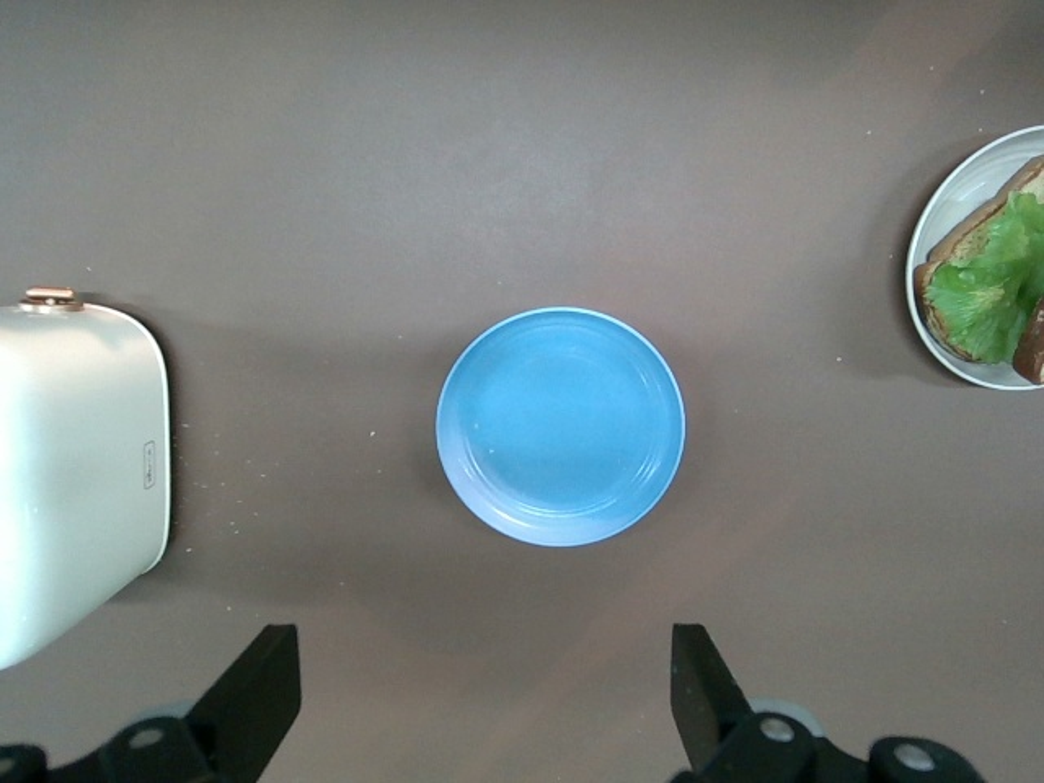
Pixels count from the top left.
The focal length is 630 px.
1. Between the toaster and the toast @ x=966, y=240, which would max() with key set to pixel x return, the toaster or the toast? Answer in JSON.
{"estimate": "the toast"}
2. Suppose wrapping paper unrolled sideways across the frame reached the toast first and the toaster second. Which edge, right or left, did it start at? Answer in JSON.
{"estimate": "right"}
